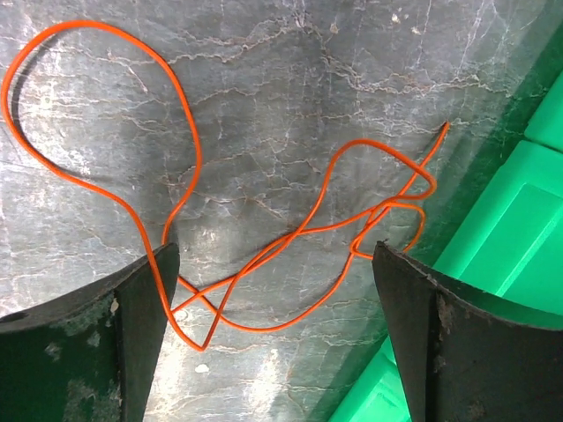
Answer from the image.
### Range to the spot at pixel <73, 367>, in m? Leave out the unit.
0.074

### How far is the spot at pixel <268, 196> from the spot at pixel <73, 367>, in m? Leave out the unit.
0.098

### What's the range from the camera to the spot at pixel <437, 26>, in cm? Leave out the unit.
14.0

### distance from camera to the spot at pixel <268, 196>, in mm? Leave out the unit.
154

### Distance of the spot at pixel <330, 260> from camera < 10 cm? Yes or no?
no

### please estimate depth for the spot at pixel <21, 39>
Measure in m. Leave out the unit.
0.109

